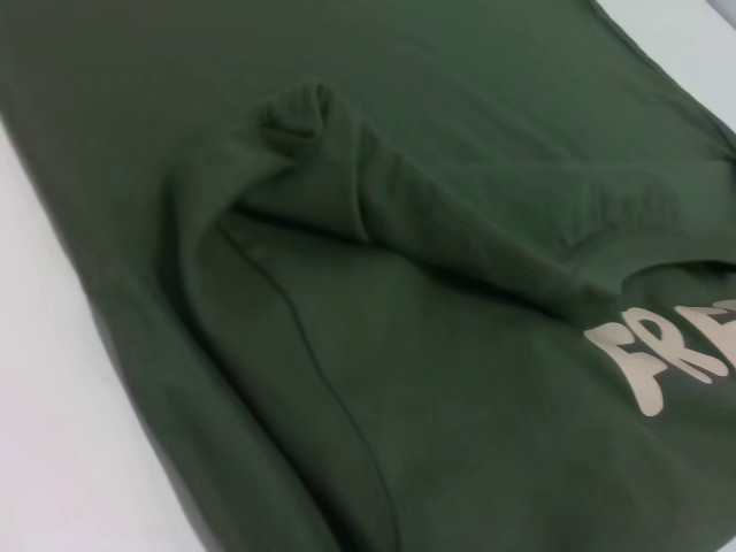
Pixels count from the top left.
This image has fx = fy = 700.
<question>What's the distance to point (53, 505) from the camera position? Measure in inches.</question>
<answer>~7.0 inches</answer>
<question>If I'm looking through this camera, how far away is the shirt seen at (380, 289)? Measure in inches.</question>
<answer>~10.7 inches</answer>
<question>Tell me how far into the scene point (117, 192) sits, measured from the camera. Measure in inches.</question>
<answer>~9.7 inches</answer>
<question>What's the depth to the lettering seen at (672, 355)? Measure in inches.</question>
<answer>~12.9 inches</answer>
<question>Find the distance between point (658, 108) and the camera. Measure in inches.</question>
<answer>~20.4 inches</answer>
